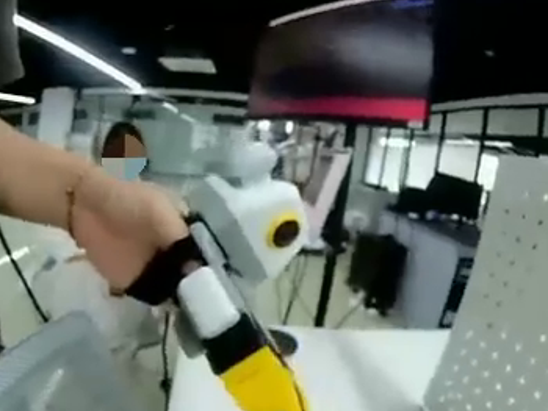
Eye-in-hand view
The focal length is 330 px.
<question>Which lies at a shorter distance from the camera: the spot at pixel column 282, row 52 or the spot at pixel column 533, row 172?
(A) the spot at pixel column 533, row 172 (B) the spot at pixel column 282, row 52</question>
<answer>(A) the spot at pixel column 533, row 172</answer>
<question>Give me the depth of the spot at pixel column 304, row 332.
(A) 984 mm (B) 1637 mm (C) 2725 mm (D) 591 mm</question>
<answer>(D) 591 mm</answer>
<question>What distance separates the spot at pixel column 102, row 380 from the camera?
(A) 141 mm (B) 258 mm</question>
<answer>(B) 258 mm</answer>
